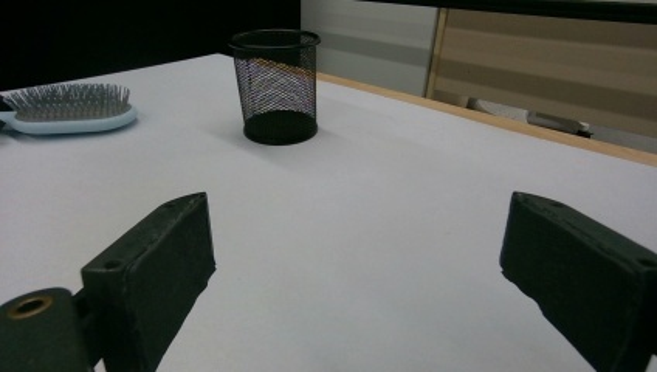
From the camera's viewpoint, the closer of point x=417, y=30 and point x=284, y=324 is point x=284, y=324.
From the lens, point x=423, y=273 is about 20.9 centimetres away.
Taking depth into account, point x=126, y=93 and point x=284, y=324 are 39.4 centimetres apart.
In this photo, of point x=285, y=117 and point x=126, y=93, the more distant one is point x=126, y=93.
